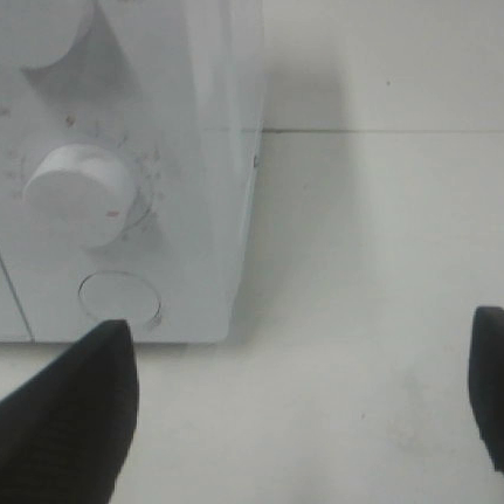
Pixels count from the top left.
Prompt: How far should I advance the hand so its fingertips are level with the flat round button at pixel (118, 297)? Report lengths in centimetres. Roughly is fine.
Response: 13 cm

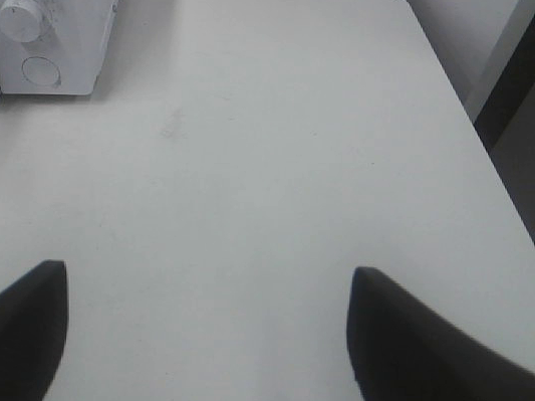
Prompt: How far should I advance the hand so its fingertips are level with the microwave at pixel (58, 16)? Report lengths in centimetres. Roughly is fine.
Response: 37 cm

